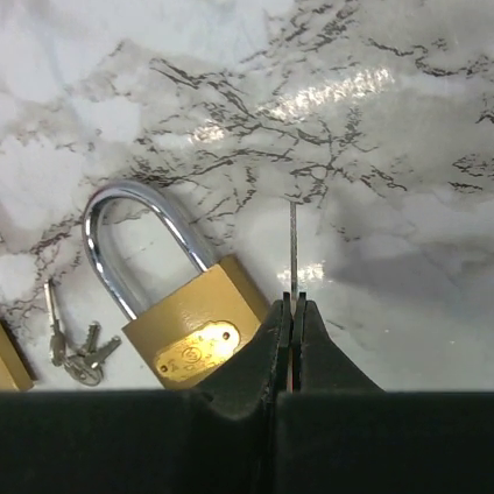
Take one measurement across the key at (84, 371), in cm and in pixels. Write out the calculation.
Real size: about 2.1 cm
Opposite edges: (67, 359), (99, 382)
Apparent size = sqrt((99 - 67)^2 + (382 - 359)^2) = 39 px
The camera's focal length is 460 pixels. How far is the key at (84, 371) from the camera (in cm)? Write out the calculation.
Depth = focal length * real size / apparent size = 460 * 2.1 / 39 = 24.8 cm
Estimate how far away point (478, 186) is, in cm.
13.3
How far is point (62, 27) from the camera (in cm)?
17.0
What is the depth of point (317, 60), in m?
0.14
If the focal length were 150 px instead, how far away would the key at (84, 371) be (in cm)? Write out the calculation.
Depth = focal length * real size / apparent size = 150 * 2.1 / 39 = 8.1 cm
